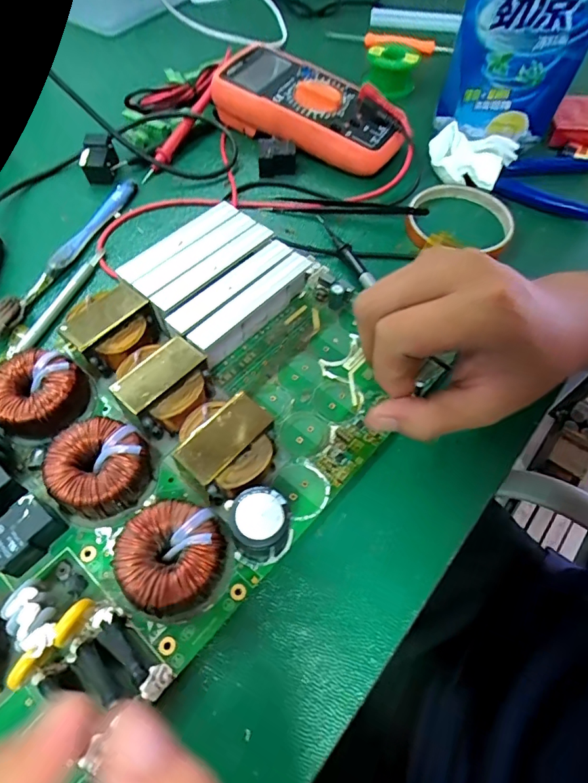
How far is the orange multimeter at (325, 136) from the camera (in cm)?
40.8
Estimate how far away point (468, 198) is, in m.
0.362
